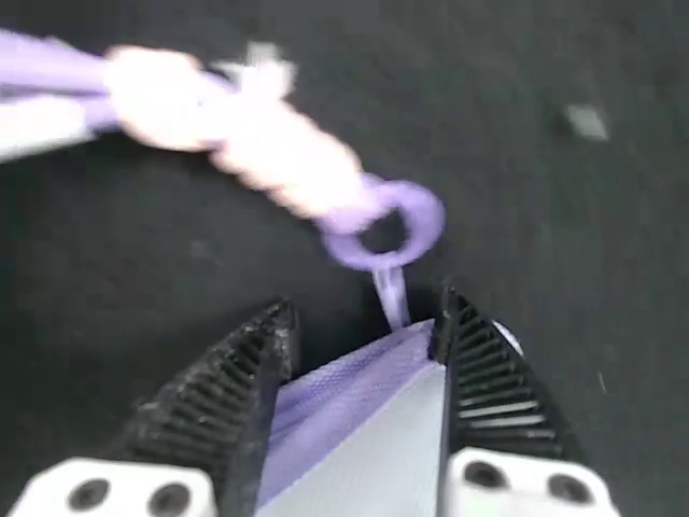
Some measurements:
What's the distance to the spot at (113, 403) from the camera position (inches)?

6in

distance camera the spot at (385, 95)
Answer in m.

0.14m

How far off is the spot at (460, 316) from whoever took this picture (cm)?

12cm

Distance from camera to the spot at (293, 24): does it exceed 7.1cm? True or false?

true

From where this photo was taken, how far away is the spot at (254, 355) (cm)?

11cm

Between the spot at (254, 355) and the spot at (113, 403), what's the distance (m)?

0.07m

